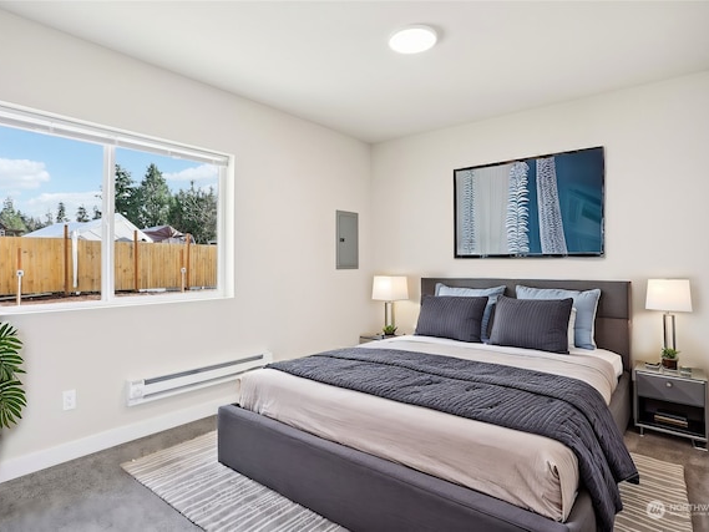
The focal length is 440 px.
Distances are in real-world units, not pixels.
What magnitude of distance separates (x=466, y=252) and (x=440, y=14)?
2.34 metres

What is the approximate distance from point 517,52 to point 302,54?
1416mm

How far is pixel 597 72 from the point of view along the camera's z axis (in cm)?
325

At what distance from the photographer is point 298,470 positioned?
2.20 meters

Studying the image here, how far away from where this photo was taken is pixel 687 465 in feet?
8.83

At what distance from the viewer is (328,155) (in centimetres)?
456

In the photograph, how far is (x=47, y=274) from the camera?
2.72 m

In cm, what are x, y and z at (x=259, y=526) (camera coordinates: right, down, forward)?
(-44, 120, 202)

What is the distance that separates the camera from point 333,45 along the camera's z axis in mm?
2812

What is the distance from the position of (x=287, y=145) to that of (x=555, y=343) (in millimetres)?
2793

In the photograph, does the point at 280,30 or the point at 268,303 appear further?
the point at 268,303

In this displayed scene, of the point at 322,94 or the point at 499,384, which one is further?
the point at 322,94

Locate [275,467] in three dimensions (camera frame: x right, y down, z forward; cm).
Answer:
(-41, 106, 231)

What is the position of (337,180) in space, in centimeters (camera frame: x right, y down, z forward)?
(-19, -91, 467)

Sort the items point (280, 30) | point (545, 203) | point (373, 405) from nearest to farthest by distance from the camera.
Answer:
point (373, 405) → point (280, 30) → point (545, 203)

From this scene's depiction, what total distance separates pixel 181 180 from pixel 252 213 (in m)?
0.63

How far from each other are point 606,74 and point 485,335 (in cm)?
214

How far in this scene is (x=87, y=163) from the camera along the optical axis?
2.90 metres

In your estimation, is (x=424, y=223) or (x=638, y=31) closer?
(x=638, y=31)

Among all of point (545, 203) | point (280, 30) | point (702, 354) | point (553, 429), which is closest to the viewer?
point (553, 429)

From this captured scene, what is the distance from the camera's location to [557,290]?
3.64 m

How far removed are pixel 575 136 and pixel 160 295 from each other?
11.8 ft

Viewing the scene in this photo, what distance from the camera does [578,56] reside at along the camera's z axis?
300 centimetres
